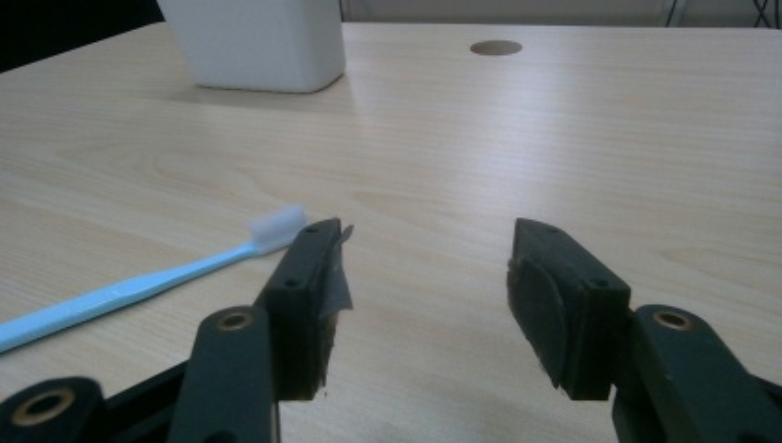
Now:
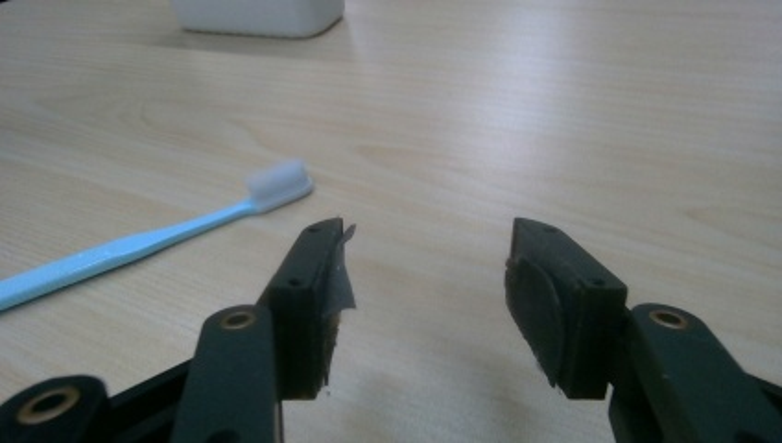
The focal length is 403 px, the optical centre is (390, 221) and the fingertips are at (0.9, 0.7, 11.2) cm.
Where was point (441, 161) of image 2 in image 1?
[433, 206]
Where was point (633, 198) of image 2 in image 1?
[614, 240]
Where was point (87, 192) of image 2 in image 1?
[100, 236]
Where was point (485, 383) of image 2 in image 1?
[470, 417]
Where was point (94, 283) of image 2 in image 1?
[101, 321]
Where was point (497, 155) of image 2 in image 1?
[485, 201]
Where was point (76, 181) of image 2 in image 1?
[90, 225]
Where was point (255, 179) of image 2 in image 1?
[257, 223]
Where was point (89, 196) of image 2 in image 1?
[102, 239]
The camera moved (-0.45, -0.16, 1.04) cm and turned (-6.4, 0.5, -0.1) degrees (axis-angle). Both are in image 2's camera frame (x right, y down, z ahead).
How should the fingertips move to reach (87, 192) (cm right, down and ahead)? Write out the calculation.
Same point in image 1: (100, 236)
Lens distortion: small
With the camera's turn undone = (100, 236) rotated by (6.4, -0.5, 0.1) degrees = (94, 190)
Disparity in x = 94 − 87 = 7 px, too small to triangulate
Depth by eye ≈ 19.8 cm
Right of the camera ≈ -15.1 cm
Down from the camera ≈ -1.4 cm
Offset = (right, down, depth) − fingertips = (-15.1, -1.4, 19.8) − (0.9, 0.7, 11.2) = (-16.0, -2.1, 8.6) cm
Between the fingers? no
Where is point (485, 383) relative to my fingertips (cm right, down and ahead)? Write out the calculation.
Same point in image 1: (470, 417)
Lens distortion: small
With the camera's turn undone = (470, 417) rotated by (6.4, -0.5, 0.1) degrees = (462, 364)
Disparity in x = 462 − 485 = -23 px
Pixels from centre = 462 − 390 = 72 px
Depth = (focal length × move right − pixels from centre × move ahead) ÷ disparity = (403 × (-0.45) − 72 × 1.04) ÷ (-23) = (-181.35 − 74.88) ÷ (-23) = -256.23 ÷ (-23) = 11.1 cm
Right of the camera = (x − centre x) × depth ÷ focal length = (485 − 390) × 11.1 ÷ 403 = 2.6 cm
Down from the camera = (y − centre y) × depth ÷ focal length = (383 − 221) × 11.1 ÷ 403 = 4.5 cm
Offset = (right, down, depth) − fingertips = (2.6, 4.5, 11.1) − (0.9, 0.7, 11.2) = (1.7, 3.8, -0.1) cm
Between the fingers? no
